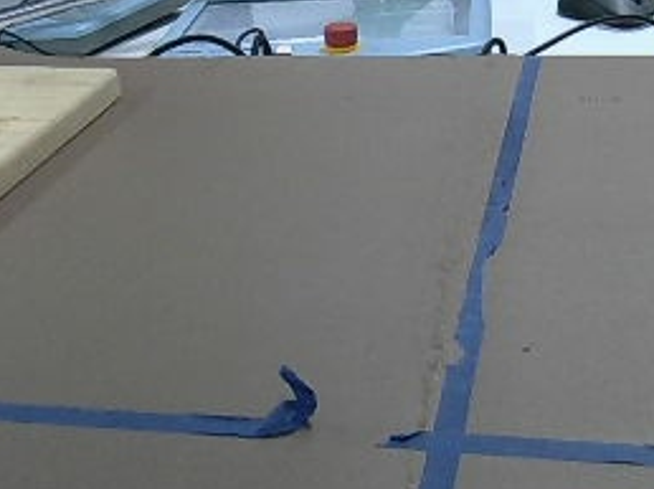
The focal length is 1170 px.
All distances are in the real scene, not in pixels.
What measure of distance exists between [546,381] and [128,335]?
154 mm

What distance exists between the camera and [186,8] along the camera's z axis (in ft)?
3.838

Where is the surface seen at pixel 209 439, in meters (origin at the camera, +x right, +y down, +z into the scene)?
(-0.038, 0.062, 0.372)

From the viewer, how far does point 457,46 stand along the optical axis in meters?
0.995

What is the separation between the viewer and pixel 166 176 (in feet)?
1.884

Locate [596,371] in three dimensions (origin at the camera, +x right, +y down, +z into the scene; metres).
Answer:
(0.091, 0.043, 0.393)

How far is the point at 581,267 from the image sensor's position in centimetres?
46.2

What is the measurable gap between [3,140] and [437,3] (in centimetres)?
62.1

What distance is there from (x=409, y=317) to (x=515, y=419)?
0.076 metres

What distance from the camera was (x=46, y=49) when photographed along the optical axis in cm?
112.0

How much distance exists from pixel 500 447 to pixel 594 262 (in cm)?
13.2

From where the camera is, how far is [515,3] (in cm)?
121.8

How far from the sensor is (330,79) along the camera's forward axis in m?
0.694

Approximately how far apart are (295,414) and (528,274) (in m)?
0.127

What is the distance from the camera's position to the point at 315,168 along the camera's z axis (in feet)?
1.879

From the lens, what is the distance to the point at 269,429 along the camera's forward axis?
0.373 metres

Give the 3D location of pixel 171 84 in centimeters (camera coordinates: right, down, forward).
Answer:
(-9.3, -9.6, 70.7)
